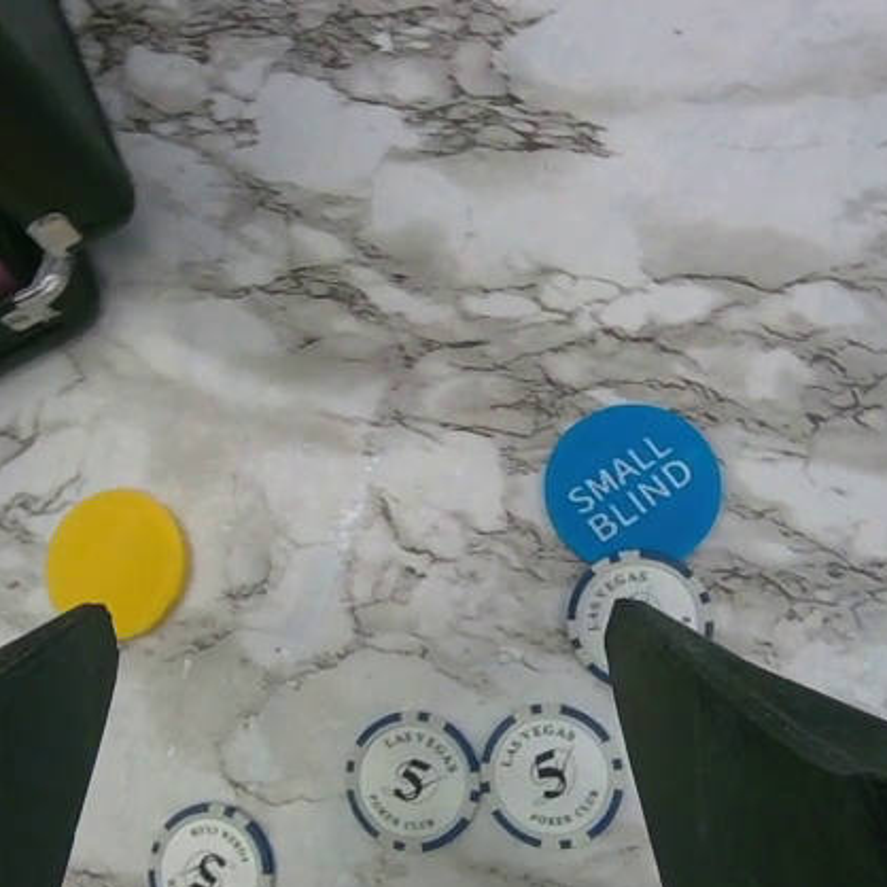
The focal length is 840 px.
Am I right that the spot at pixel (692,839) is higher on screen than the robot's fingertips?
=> No.
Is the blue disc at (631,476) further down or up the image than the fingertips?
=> Up.
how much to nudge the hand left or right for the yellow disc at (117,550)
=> 8.4 centimetres to the left.
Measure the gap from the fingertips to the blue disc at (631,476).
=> Around 12.3 centimetres.
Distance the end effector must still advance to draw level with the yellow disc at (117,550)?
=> Around 8.6 centimetres.
